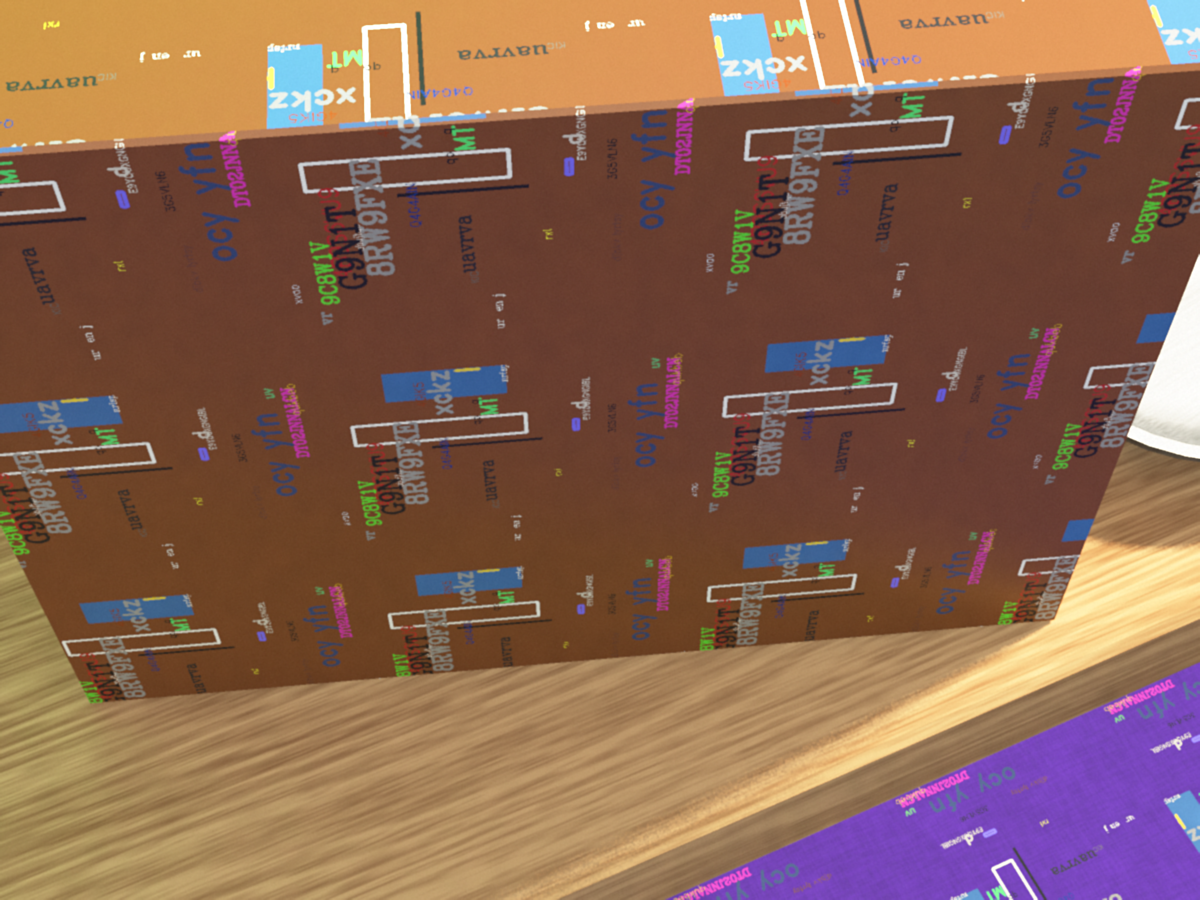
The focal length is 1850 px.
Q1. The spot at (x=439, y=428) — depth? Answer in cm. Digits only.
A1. 31.4

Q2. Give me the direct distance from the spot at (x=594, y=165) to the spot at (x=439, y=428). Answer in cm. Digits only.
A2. 6.7

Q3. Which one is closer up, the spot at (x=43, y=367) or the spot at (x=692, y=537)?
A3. spot at (x=43, y=367)

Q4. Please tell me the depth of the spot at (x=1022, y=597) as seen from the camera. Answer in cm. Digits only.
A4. 38.2

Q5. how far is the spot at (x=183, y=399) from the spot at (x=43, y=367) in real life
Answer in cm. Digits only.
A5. 2.3

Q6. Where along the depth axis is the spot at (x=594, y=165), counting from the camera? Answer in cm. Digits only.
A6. 26.5

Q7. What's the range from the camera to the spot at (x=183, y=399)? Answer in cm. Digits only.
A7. 30.0

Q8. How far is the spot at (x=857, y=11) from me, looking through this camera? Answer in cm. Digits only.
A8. 26.7

